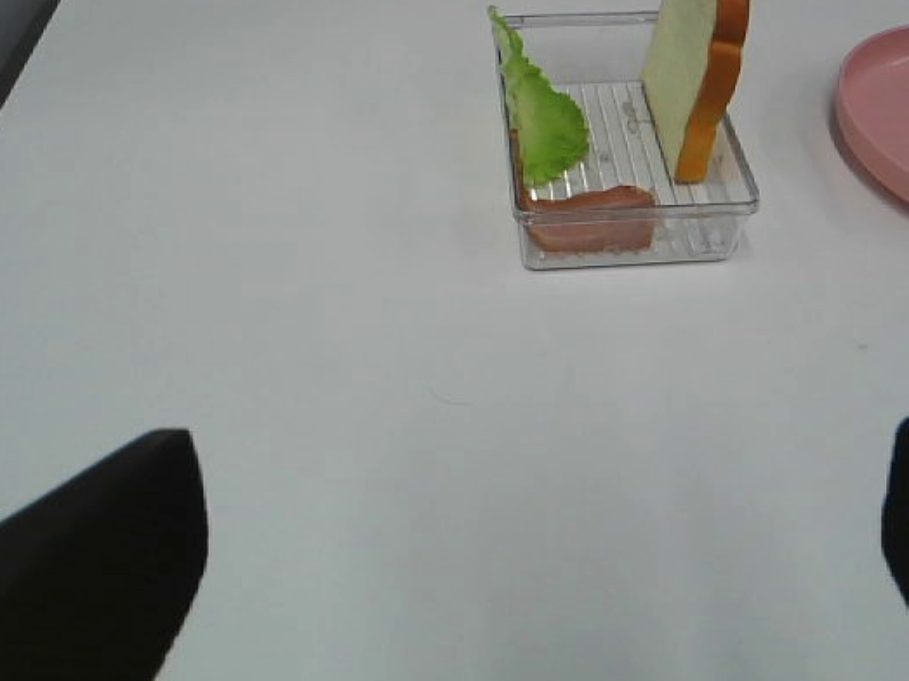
[request] how far sideways is the white bread slice at (692, 63) from the tool tip
A. left by 90 mm B. right by 90 mm
[reply] B. right by 90 mm
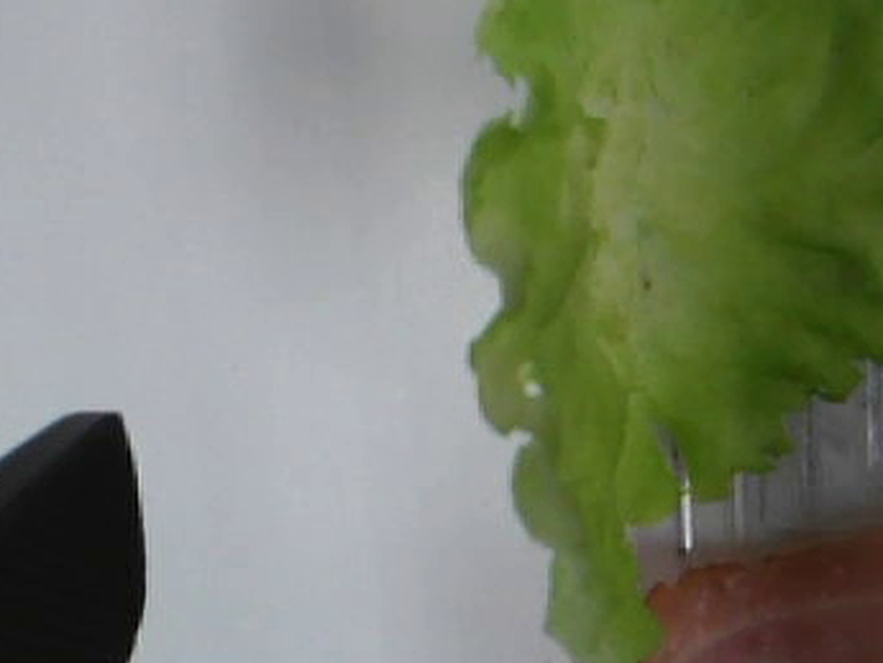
[request] how far sideways is the bacon strip at (863, 654) from the tool tip
A. right by 50 mm B. left by 50 mm
[reply] A. right by 50 mm
